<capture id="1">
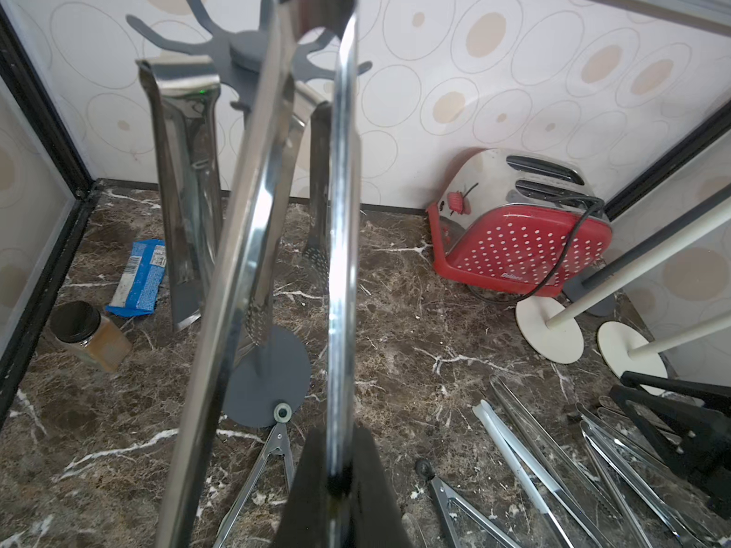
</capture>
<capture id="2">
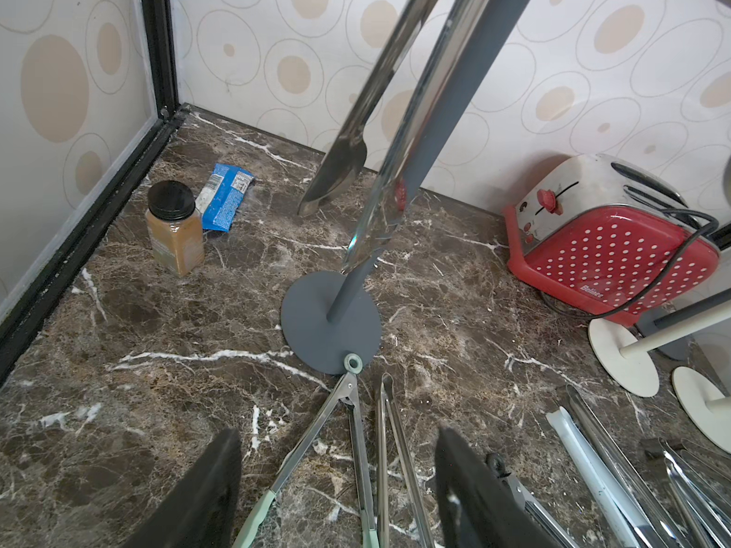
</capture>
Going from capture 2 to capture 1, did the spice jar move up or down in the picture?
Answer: Down
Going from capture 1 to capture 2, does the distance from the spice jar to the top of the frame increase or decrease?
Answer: Decrease
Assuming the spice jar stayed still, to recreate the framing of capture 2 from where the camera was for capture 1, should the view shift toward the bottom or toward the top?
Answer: Toward the bottom
